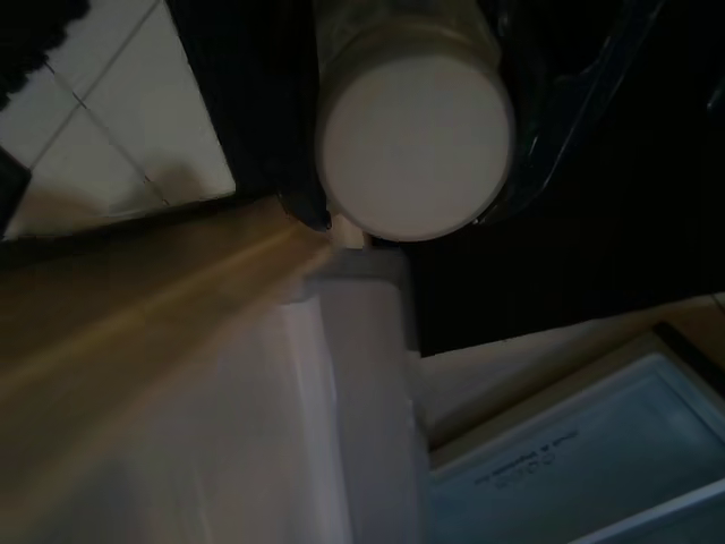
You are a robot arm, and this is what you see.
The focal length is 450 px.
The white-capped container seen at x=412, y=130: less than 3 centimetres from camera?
No

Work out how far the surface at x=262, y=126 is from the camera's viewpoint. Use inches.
2.7 inches or so.

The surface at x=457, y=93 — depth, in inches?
Roughly 2.5 inches from the viewpoint.

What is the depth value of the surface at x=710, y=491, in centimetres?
The camera is 42.7 centimetres from the surface at x=710, y=491.

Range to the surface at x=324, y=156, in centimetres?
The camera is 7.0 centimetres from the surface at x=324, y=156.

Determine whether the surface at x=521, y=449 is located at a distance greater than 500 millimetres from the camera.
Yes

